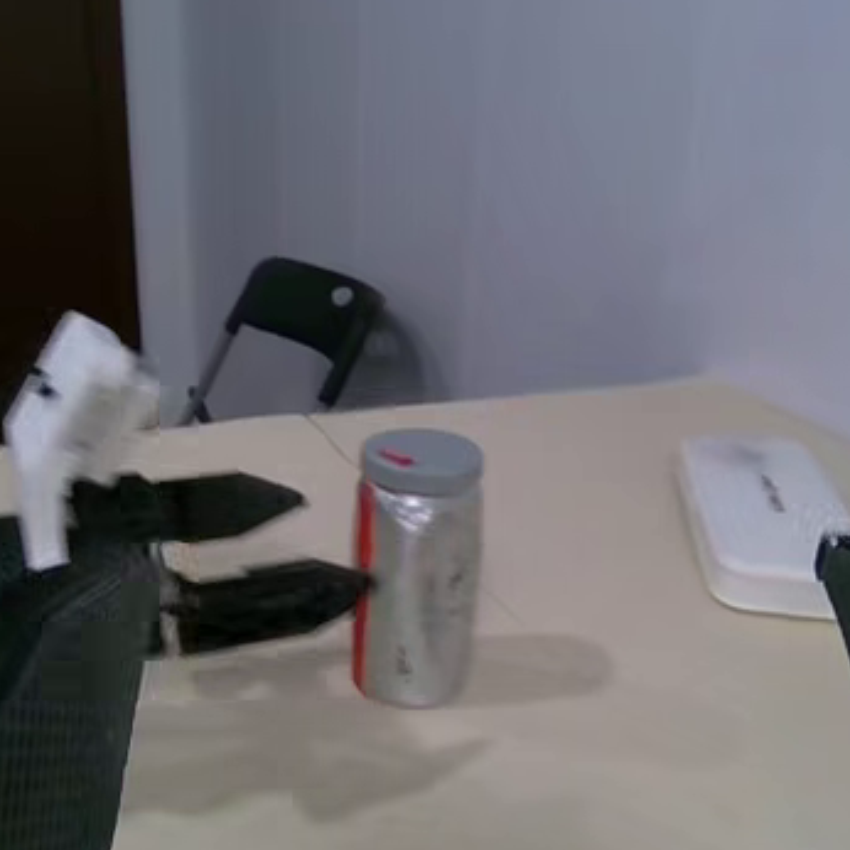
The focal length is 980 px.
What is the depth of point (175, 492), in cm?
37.4
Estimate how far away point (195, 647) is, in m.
0.338
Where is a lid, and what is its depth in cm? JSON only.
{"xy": [404, 460], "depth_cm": 38.0}
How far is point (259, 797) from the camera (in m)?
0.357
